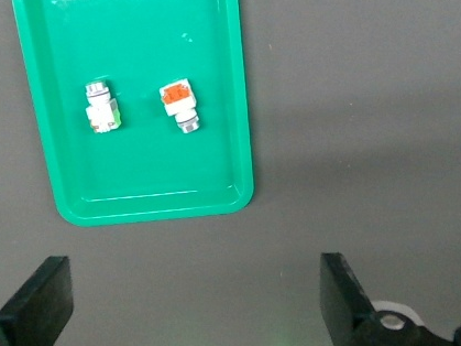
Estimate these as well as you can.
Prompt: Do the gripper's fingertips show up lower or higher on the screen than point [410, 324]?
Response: Higher

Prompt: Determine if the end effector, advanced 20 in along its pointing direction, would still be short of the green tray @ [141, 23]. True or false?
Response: False

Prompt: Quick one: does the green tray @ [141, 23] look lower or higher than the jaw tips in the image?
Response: Higher

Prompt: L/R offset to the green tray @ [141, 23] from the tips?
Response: Left 3.7 in

